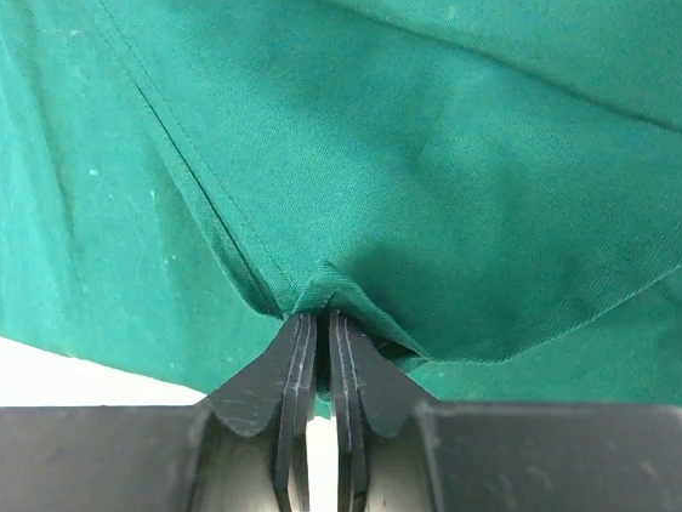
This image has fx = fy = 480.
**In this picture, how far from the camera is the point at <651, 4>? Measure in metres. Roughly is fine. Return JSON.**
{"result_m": 0.13}

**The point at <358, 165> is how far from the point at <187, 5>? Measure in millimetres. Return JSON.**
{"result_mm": 83}

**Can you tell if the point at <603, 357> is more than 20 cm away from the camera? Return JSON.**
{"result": false}

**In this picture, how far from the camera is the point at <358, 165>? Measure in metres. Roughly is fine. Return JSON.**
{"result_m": 0.15}

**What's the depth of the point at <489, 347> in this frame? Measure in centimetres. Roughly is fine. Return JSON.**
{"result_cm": 15}

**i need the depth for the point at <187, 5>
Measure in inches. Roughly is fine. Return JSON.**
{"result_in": 6}

